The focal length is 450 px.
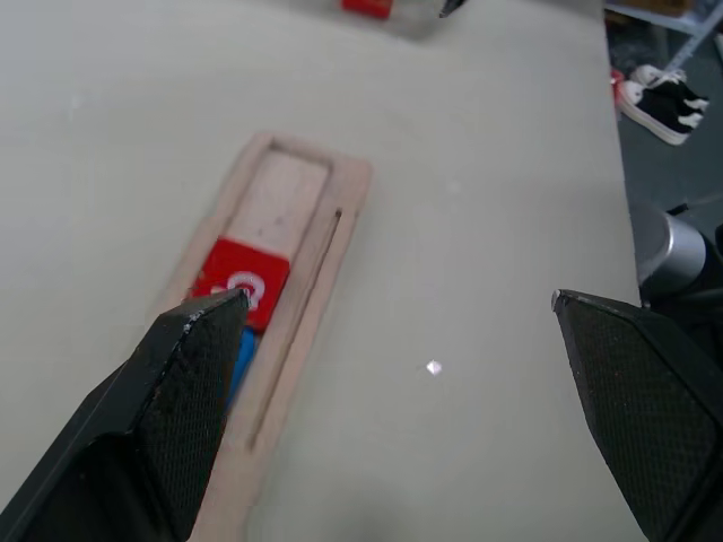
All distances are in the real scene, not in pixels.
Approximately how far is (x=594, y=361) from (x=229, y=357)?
7.1 cm

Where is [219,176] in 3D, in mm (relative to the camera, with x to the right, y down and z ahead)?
(-57, -39, 181)

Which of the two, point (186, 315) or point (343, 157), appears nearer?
point (186, 315)

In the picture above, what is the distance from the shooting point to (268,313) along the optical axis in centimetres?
15.5

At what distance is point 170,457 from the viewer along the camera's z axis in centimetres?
6.4

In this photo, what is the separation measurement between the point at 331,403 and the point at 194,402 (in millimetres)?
80

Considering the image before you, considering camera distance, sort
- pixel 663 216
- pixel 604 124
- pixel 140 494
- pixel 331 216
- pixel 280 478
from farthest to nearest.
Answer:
pixel 663 216, pixel 604 124, pixel 331 216, pixel 280 478, pixel 140 494

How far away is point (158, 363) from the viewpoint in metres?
0.065

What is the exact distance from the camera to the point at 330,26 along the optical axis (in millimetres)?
240

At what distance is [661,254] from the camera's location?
0.354 m

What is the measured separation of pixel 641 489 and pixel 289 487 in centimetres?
9.5

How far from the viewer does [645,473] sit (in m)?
0.069

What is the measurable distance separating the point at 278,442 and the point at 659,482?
0.105 metres

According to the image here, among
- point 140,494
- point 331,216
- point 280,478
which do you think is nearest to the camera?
point 140,494

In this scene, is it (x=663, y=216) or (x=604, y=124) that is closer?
(x=604, y=124)

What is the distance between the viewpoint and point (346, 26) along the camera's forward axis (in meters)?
0.242

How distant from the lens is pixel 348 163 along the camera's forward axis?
0.194 m

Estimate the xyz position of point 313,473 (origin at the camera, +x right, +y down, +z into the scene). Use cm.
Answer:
(-1.5, 6.1, 13.5)

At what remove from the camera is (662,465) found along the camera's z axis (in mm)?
65

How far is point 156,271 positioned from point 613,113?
25.7cm

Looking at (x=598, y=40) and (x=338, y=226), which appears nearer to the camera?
(x=338, y=226)

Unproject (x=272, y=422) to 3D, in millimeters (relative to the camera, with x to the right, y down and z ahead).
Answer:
(-28, 48, 142)
